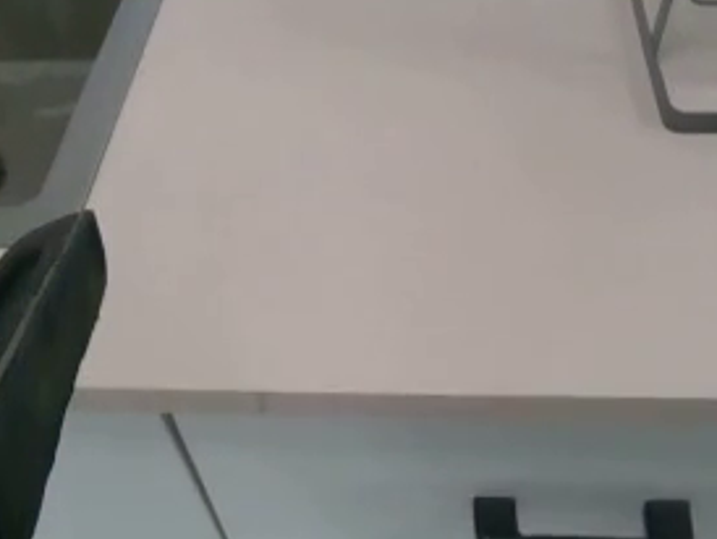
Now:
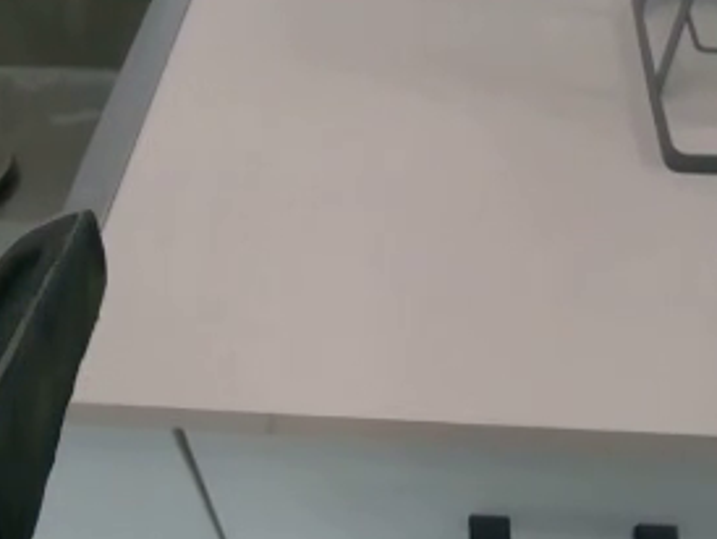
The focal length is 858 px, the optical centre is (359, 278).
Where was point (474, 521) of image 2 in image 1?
[479, 503]
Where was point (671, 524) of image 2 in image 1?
[682, 499]
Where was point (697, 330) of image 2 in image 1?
[702, 293]
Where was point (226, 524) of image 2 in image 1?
[223, 515]
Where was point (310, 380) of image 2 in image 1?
[299, 358]
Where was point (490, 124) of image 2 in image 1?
[480, 91]
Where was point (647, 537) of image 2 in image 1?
[658, 514]
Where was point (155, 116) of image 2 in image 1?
[134, 96]
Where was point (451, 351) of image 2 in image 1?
[445, 323]
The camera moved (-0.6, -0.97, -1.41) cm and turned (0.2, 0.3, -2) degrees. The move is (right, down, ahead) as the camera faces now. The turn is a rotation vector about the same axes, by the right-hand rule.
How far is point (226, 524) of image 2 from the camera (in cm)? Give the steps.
In image 1: (223, 515)
Lens distortion: small
With the camera's turn undone = (223, 515) rotated by (-0.2, -0.3, 2) degrees = (210, 513)
Disparity in x = 210 - 226 = -16 px
Pixels from centre = 210 - 359 = -149 px
Depth = (focal length * move right - pixels from centre * move ahead) / disparity = (858 * (-0.6) - (-149) * (-1.41)) / (-16) = (-514.8 - 210.09) / (-16) = -724.89 / (-16) = 45.3 cm
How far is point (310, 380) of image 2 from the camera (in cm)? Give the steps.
In image 1: (299, 358)
Lens distortion: small
With the camera's turn undone = (299, 358) rotated by (-0.2, -0.3, 2) degrees = (292, 359)
Disparity in y = 359 - 380 = -21 px
Pixels from centre = 359 - 278 = 81 px
Depth = (focal length * move down - pixels from centre * move ahead) / disparity = (858 * (-0.97) - 81 * (-1.41)) / (-21) = (-832.26 - (-114.21)) / (-21) = -718.05 / (-21) = 34.2 cm
